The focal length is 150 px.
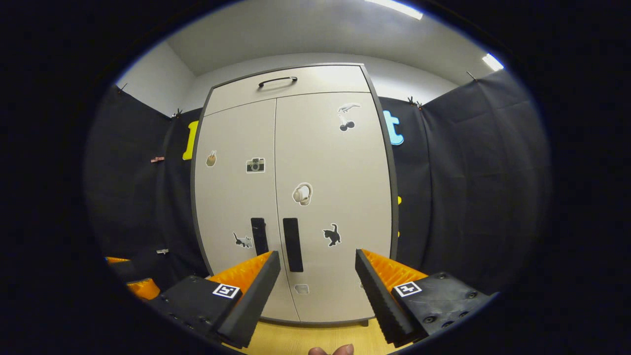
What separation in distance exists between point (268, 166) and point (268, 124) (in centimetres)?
12.1

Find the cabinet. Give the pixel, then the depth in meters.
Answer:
(296, 197), 0.312 meters

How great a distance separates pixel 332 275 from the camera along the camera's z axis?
0.997 ft

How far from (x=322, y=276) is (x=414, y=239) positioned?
70.8 centimetres

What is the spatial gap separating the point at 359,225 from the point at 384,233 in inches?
2.67

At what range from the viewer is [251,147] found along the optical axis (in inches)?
12.61

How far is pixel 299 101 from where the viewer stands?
30.9 centimetres

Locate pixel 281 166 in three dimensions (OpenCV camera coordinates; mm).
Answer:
(-75, -55, 316)

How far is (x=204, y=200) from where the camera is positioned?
1.101 ft

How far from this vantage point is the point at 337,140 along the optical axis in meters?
0.305

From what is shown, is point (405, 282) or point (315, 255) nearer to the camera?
point (405, 282)

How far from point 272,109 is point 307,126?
0.377 feet

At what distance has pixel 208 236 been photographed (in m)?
0.336

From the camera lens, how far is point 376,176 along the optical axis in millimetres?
297

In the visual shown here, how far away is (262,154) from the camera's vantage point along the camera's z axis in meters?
0.319

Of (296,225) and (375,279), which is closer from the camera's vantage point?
(375,279)

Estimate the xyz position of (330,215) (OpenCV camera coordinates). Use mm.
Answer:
(30, 61, 306)
